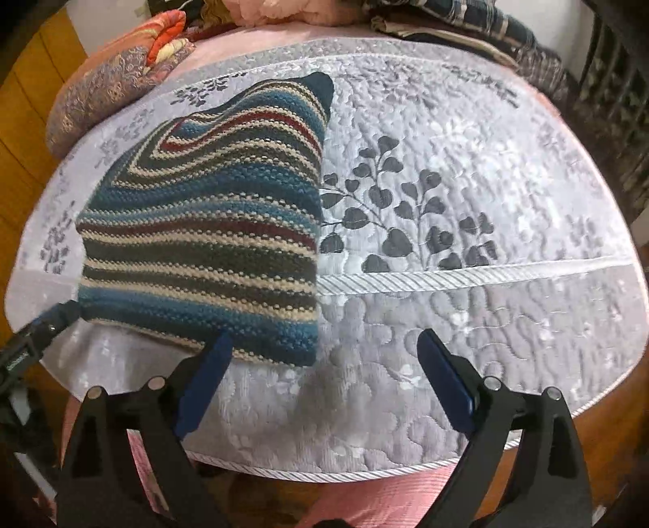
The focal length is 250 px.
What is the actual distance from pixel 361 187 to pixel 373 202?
0.86 inches

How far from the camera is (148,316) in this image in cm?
16.1

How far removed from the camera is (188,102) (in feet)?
1.261

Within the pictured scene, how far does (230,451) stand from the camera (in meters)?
0.141

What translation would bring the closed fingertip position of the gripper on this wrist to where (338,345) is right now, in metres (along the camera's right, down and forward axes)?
(0.009, 0.021, 0.045)

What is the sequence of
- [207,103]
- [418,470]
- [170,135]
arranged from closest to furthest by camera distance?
1. [418,470]
2. [170,135]
3. [207,103]

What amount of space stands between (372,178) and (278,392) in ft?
0.714

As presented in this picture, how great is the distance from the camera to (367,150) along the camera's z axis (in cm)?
26.4

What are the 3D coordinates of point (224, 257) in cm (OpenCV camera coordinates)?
(-6.9, -0.6, 16.0)

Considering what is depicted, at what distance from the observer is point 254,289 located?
15.6cm

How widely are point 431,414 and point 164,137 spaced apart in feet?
1.203

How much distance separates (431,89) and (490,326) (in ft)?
1.408

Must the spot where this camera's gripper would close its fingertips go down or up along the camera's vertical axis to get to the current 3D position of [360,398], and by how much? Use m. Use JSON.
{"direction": "down", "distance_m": 0.055}

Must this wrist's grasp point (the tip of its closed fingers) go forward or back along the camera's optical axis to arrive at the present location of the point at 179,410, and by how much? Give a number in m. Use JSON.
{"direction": "back", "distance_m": 0.067}

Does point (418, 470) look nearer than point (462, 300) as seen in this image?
Yes

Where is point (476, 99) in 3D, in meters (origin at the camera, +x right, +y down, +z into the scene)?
(0.300, -0.330, 0.341)

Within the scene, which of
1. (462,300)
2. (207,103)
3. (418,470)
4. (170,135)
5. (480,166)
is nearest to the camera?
(418,470)

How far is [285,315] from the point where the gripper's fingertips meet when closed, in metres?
0.036

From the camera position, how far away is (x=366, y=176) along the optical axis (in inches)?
9.70

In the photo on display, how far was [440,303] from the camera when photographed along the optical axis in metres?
0.181

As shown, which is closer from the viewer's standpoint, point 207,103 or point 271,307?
point 271,307

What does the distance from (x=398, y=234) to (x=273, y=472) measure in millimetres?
222

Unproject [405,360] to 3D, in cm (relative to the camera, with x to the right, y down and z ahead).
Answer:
(5.8, 6.8, 16.4)

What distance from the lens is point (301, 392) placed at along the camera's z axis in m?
0.160

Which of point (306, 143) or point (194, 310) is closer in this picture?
point (194, 310)

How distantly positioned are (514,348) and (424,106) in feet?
1.223

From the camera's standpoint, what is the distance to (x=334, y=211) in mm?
228
